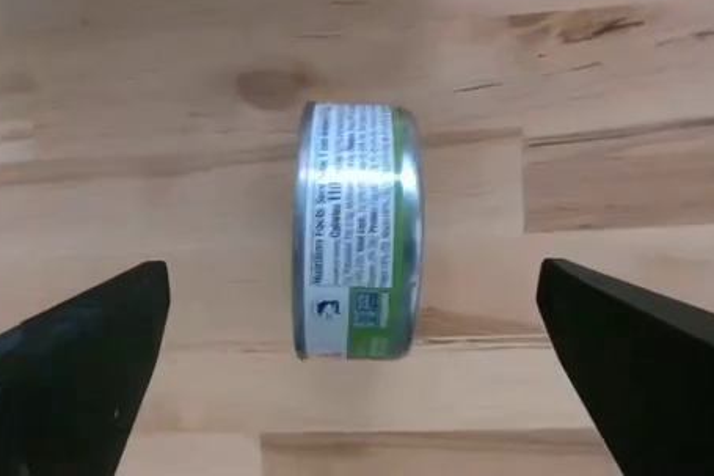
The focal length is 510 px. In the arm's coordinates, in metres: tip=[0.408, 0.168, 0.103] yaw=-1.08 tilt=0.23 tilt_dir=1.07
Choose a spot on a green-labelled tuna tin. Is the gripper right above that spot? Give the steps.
Green-labelled tuna tin: pixel (357, 227)
Where the gripper would land: (364, 249)
Error right in the picture ≈ -0.002 m
Error up in the picture ≈ 0.005 m
Picture right, in the arm's axes = (cos(yaw), sin(yaw)) = (cos(-1.08), sin(-1.08)) = (0.471, -0.882)
Picture up, in the arm's axes = (-sin(yaw), cos(yaw)) = (0.882, 0.471)
Move = error right * picture right + error up * picture up = -0.002 * (0.471, -0.882) + 0.005 * (0.882, 0.471) = (0.003, 0.004) m
Target = tip + move = (0.408, 0.168) + (0.003, 0.004) = (0.411, 0.172) m
Length of the move = sqrt(0.003^2 + 0.004^2) = 0.005 m
Lined up (within 0.02 m)? 0.005 < 0.02, so yes
